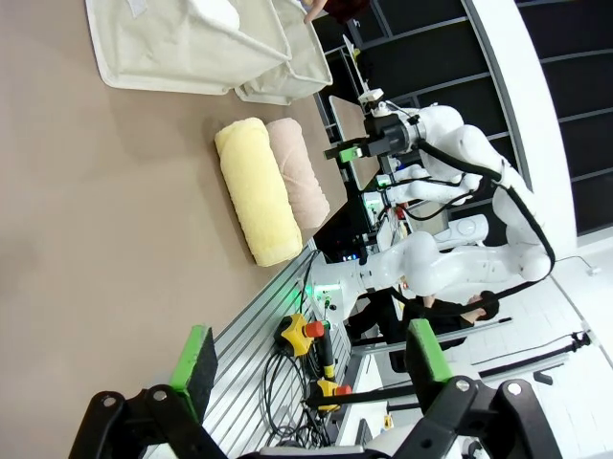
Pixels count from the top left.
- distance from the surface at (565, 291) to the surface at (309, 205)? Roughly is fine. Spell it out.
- One hundred seventy-two inches
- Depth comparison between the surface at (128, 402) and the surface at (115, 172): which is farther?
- The surface at (115, 172)
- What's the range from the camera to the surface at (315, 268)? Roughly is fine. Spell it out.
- Forty-two inches
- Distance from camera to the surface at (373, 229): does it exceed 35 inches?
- Yes
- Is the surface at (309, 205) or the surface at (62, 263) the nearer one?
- The surface at (62, 263)
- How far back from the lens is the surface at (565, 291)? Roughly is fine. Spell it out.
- One hundred thirty-six inches
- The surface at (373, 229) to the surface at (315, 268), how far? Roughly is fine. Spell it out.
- Forty-one inches
